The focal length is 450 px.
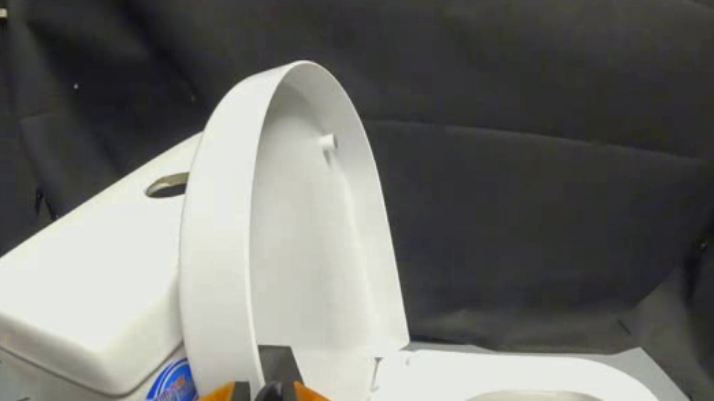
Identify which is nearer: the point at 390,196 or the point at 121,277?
the point at 121,277

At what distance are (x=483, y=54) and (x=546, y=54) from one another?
0.125 metres

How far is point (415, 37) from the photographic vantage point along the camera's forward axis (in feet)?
2.455

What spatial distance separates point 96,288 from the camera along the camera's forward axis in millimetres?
188

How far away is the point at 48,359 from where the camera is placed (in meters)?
0.168

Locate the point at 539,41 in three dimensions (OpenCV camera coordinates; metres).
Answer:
(0.348, -0.328, 0.732)

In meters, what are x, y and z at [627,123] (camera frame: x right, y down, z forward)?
(0.562, -0.177, 0.788)

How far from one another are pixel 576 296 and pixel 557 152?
0.431 meters

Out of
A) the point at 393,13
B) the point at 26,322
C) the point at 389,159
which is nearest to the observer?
the point at 26,322

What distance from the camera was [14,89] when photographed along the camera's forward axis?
0.764m

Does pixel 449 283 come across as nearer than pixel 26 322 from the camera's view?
No

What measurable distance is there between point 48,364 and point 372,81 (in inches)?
28.78

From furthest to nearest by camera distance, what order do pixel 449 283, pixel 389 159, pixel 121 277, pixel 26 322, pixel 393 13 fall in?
pixel 449 283 > pixel 389 159 > pixel 393 13 > pixel 121 277 > pixel 26 322

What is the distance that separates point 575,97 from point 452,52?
261mm

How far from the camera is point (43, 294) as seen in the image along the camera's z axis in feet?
0.584

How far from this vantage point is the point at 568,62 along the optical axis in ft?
2.441

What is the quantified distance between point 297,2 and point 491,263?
0.725 m

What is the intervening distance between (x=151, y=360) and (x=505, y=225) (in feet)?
2.749

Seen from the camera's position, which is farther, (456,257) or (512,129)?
(456,257)

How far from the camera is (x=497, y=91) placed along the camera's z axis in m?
0.781

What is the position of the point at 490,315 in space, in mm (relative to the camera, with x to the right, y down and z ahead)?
(333, 312, 1027)

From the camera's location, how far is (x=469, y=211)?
90.2 centimetres

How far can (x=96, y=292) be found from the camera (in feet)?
0.608
